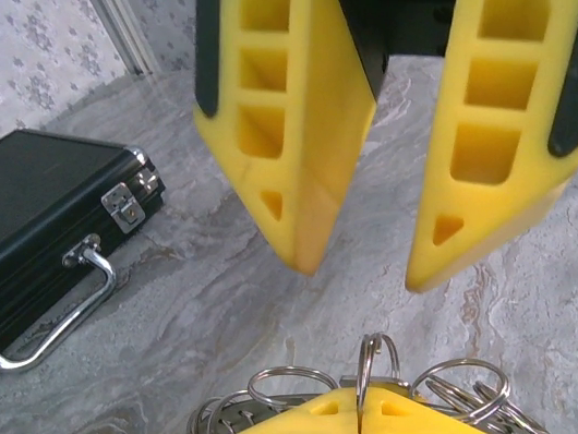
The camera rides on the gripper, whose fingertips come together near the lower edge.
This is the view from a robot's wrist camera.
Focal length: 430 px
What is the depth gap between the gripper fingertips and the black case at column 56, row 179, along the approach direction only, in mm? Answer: 287mm
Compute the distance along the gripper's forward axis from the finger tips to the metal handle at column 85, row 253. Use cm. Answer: 24.0cm
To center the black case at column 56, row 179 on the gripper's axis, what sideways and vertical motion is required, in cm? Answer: Left by 26.0cm / down by 2.8cm
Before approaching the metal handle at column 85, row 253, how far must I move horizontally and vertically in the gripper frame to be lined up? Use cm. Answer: Left by 22.0cm / down by 7.7cm
